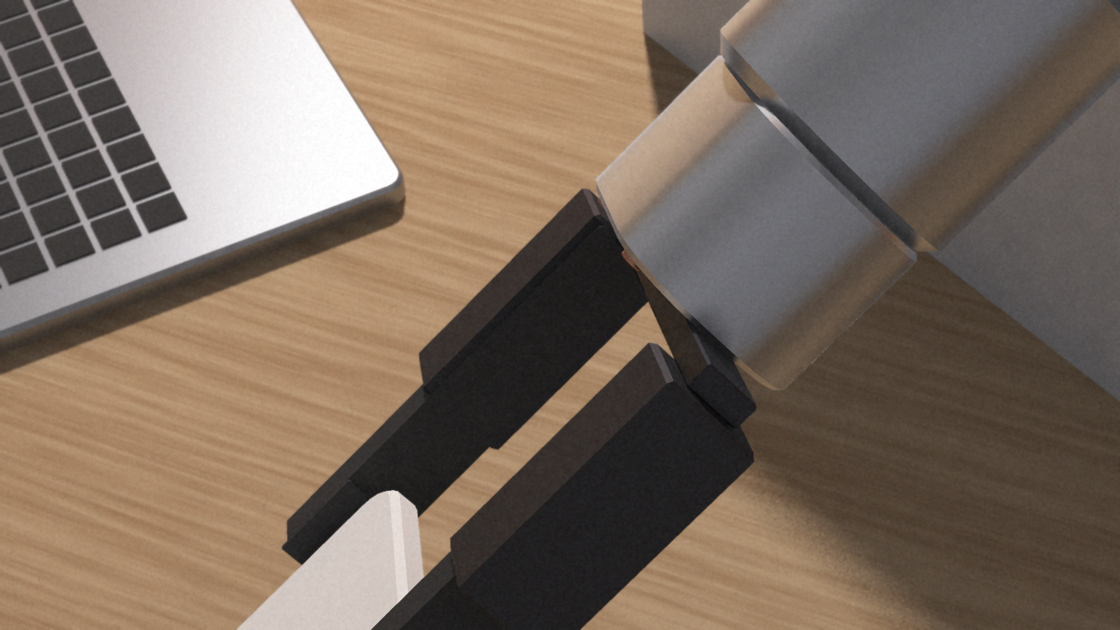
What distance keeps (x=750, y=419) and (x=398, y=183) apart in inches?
7.01

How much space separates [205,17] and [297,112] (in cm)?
7.6

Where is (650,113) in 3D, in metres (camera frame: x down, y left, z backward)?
(-0.083, -0.037, -0.955)

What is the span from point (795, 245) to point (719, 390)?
0.108 feet

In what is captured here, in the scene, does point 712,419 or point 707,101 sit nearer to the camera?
point 712,419

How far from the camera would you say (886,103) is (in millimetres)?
419

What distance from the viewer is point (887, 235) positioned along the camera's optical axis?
424 millimetres

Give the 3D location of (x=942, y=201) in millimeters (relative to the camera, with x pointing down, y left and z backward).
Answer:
(-21, -71, -429)

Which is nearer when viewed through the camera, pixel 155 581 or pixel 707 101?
pixel 707 101

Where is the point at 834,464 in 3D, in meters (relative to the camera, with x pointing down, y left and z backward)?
(0.053, -0.098, -0.829)

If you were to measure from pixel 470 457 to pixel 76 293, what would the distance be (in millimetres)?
422

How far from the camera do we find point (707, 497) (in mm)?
409

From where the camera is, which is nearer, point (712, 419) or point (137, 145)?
point (712, 419)

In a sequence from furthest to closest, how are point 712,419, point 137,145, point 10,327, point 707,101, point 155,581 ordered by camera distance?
point 137,145
point 10,327
point 155,581
point 707,101
point 712,419

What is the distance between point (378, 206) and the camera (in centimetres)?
92.3

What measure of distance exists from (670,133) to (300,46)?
54.9cm

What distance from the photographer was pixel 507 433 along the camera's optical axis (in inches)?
19.87

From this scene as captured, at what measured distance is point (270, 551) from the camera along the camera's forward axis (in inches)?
32.22

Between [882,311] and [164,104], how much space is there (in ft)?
1.01

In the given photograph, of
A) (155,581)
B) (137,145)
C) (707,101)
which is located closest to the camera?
(707,101)

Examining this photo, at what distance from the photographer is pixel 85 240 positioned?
90.8cm

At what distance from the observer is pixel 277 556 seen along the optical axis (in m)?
0.82

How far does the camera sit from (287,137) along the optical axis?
0.94 metres
